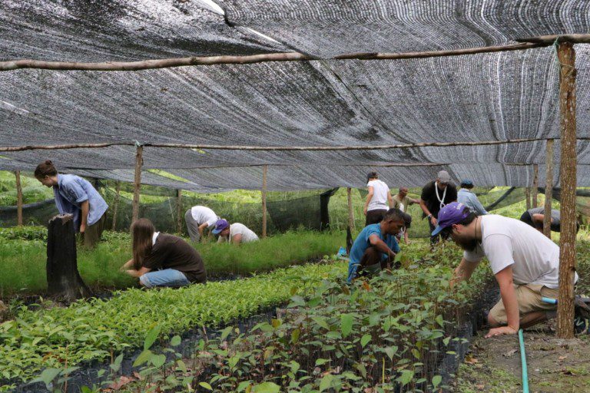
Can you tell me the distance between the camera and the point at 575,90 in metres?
3.89

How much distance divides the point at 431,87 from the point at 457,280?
1577 mm

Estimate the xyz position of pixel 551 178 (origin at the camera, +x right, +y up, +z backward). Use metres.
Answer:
(3.19, 0.22, -7.25)

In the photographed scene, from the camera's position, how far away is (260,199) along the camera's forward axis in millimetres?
22453

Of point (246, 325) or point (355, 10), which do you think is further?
point (246, 325)

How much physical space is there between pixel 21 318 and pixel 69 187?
2.43 m

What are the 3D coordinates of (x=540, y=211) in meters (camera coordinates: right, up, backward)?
(3.04, -0.19, -7.22)

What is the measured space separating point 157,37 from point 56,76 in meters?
1.43

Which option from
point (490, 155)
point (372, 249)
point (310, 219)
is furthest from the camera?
point (310, 219)

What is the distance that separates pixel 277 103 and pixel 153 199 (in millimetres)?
17881

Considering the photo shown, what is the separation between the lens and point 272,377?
2.71 m

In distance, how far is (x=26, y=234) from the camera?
11.1 meters

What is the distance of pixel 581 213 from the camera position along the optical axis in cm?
1374

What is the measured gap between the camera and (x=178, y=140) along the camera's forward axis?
6.79 metres

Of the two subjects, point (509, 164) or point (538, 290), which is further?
point (509, 164)

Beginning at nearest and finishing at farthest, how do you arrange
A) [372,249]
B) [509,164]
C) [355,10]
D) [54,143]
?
1. [355,10]
2. [372,249]
3. [54,143]
4. [509,164]

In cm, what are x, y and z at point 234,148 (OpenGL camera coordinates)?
(-79, 63, -760)

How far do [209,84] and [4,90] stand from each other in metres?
1.70

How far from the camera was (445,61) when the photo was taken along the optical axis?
4.24m

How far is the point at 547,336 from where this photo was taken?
4.21 meters

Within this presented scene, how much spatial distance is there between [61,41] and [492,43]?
109 inches

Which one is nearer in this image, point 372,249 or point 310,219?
point 372,249

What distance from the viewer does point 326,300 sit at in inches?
171
